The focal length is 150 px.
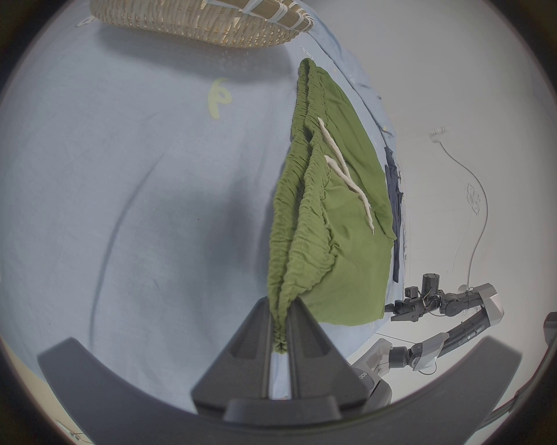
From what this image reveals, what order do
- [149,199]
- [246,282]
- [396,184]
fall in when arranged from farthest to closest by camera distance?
[396,184]
[246,282]
[149,199]

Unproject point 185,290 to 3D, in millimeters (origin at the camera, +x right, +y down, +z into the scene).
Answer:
(-58, 43, 80)

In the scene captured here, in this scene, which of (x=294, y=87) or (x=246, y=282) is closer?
(x=246, y=282)

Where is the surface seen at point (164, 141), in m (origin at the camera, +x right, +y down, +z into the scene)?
(-0.075, -0.054, 0.076)

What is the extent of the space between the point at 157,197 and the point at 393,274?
2.417 feet

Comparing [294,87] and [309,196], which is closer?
[309,196]

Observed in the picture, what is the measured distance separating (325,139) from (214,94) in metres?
0.128

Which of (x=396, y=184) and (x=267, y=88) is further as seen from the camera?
(x=396, y=184)

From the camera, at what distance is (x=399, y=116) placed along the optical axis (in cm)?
114.0

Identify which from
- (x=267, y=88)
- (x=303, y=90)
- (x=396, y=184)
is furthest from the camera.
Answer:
(x=396, y=184)

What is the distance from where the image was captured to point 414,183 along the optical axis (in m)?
0.890

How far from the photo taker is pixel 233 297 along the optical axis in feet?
0.327

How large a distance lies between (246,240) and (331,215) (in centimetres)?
9.4

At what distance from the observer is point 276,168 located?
0.451 ft

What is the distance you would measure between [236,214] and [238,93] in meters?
0.119

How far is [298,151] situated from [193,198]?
4.07 inches

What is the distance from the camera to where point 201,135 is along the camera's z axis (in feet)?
0.305

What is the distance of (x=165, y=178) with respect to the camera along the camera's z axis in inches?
3.05

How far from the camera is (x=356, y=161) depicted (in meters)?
0.214

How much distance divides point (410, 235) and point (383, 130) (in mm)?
715

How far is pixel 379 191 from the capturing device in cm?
26.0

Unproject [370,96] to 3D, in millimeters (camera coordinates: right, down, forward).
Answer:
(439, -605, 511)

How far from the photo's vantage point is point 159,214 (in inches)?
2.94
